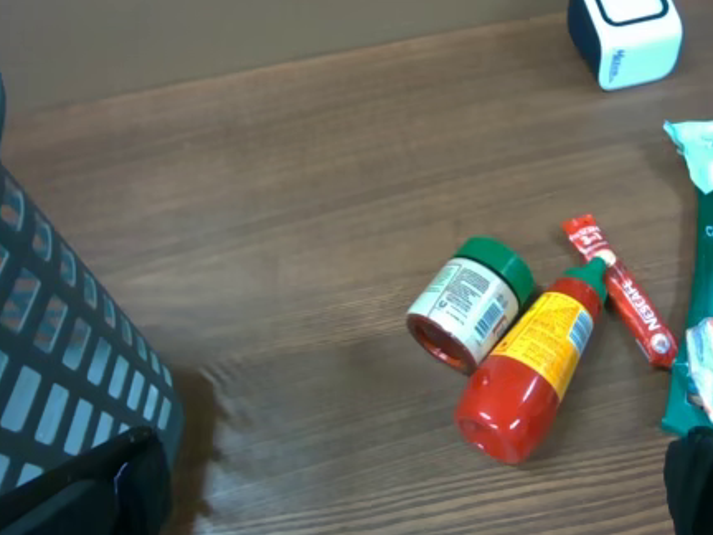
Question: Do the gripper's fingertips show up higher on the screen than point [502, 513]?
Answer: Yes.

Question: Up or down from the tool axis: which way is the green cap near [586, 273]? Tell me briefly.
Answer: It's down in the gripper's frame.

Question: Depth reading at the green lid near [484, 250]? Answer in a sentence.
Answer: The range from the camera to the green lid near [484, 250] is 39.8 centimeters.

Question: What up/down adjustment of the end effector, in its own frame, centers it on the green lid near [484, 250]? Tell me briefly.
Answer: Move 9.3 centimeters down.

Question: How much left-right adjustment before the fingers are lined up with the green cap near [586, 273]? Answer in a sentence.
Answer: Compared with the fingertips, the green cap near [586, 273] sits off to the side by 12.6 centimeters to the right.

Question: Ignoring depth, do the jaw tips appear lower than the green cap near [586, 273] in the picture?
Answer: Yes.

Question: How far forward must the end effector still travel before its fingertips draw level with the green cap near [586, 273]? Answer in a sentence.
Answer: Ignoring sideways offset, the green cap near [586, 273] is ahead of the fingertips along the approach axis by 30.2 centimeters.

